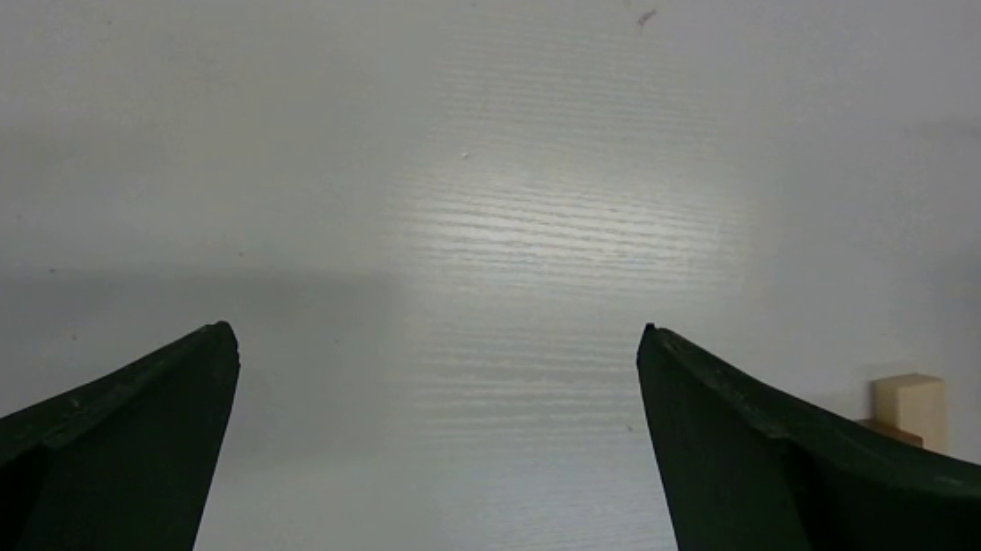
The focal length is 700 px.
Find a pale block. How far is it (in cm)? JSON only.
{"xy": [910, 402], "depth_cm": 33.0}
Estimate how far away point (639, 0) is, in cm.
29.9
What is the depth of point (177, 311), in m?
0.260
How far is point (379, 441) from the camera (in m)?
0.280
